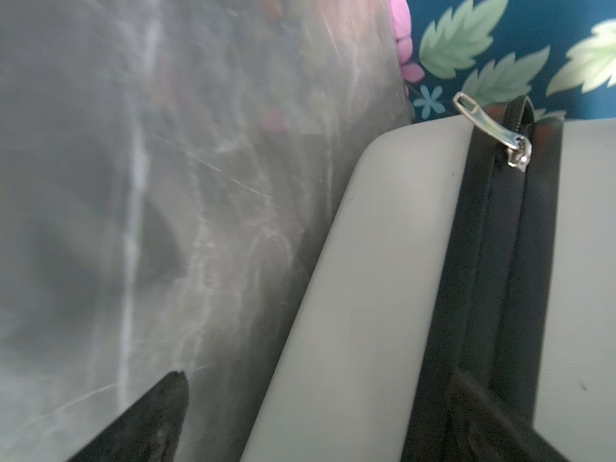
depth of the spot at (171,149)
I need it in inches. Number only. 5.0
the camera and the shell at (369,278) less than 3.9 in apart? Reply YES or NO. NO
what's the real distance the spot at (105,104) to the spot at (545,345)
I need it in inches. Number only. 7.1
Could you work out the distance between the shell at (369,278) and the spot at (378,210), in inches? Number only. 1.5
Which is the more faraway one, the spot at (593,247) or the spot at (378,210)? spot at (378,210)
